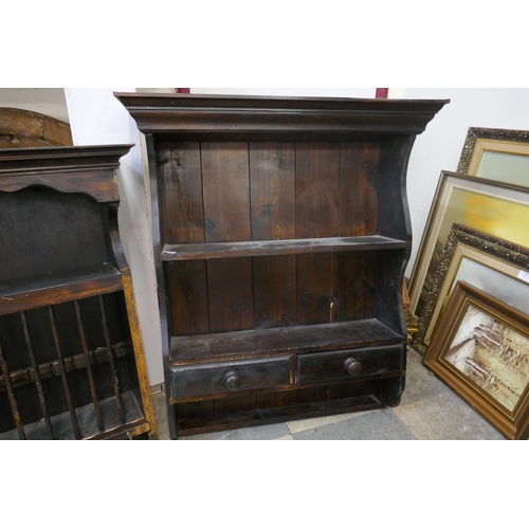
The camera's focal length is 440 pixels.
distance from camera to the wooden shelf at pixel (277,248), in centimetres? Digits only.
152.3
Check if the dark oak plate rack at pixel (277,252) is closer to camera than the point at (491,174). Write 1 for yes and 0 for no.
1
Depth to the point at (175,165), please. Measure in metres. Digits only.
1.528
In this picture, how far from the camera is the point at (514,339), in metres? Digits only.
1.661
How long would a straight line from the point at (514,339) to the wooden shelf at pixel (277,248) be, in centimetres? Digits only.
96.7
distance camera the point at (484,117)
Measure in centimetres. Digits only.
188.2
